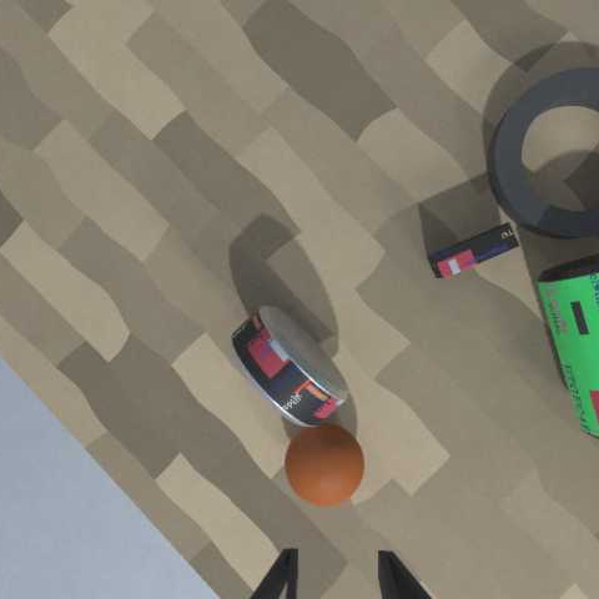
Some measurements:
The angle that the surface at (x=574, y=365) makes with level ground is 72 degrees.
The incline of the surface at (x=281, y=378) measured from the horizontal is 2 degrees.
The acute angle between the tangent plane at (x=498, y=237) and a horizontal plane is 0 degrees.
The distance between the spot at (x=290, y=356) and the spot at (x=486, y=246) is 14.6 centimeters.
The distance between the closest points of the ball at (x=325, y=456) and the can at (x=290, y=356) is 0.6 centimeters.
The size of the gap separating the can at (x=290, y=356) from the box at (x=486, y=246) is 9.7 centimeters.
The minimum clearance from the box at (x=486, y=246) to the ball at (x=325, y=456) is 12.6 centimeters.
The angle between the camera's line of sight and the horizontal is 82 degrees.
